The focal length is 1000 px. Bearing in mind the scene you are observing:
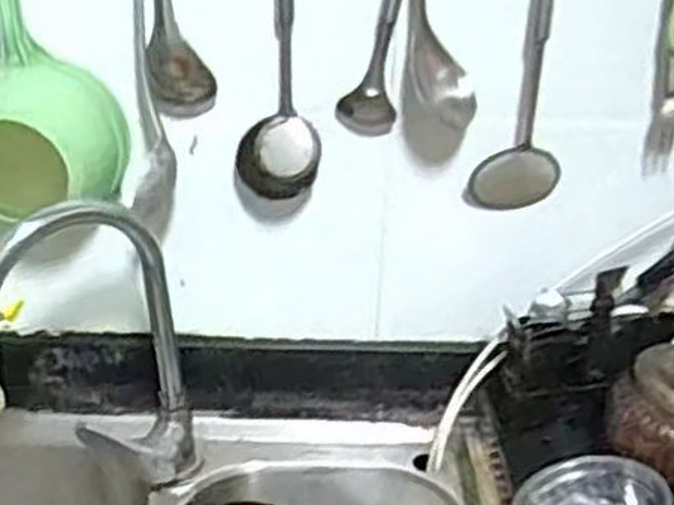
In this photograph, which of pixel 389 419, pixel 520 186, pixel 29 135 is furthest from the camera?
pixel 389 419

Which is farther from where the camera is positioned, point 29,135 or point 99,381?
point 99,381

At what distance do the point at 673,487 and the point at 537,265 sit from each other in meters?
0.280

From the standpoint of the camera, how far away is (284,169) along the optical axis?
1046mm

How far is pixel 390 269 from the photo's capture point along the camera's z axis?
1.133 metres

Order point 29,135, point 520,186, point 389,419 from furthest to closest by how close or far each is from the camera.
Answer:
point 389,419 > point 520,186 > point 29,135

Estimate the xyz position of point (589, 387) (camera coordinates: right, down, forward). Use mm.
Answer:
(268, 144, 1047)

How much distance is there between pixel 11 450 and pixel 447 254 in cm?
54.7

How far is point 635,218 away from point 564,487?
0.308 metres

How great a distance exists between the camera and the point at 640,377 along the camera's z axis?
1.018 meters

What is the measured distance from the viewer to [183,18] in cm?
98.9

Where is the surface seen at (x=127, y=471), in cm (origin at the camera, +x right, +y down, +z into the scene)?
(-23.0, 24.2, 109.7)

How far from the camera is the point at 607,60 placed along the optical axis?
1.041 m

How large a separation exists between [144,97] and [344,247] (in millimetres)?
280

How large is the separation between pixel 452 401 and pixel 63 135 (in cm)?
51.5

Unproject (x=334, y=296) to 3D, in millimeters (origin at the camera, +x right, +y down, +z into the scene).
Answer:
(-3, 52, 1153)

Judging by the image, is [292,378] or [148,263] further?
[292,378]

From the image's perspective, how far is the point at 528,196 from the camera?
1.064 metres

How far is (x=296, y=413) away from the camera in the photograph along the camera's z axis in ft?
3.889

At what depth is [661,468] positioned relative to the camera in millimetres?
1001

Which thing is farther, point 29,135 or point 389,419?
point 389,419

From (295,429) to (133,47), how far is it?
1.495ft

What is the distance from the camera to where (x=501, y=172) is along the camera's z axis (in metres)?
1.054
